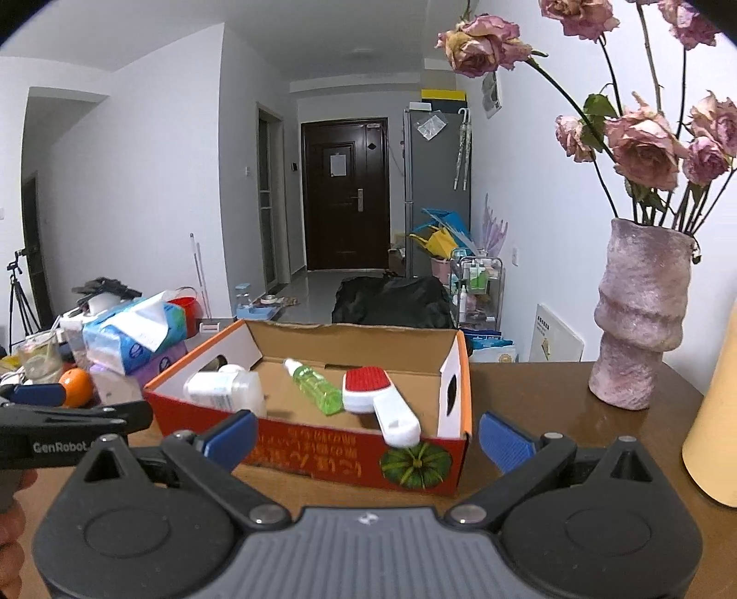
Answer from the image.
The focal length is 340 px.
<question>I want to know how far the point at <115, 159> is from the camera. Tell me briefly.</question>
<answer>It's roughly 2.18 m from the lens.</answer>
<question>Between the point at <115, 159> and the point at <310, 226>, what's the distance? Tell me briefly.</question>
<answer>Just about 2.79 m.</answer>
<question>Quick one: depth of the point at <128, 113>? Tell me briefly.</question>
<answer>It's 2.02 m away.</answer>
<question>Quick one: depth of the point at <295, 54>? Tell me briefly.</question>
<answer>I'd say 2.74 m.</answer>
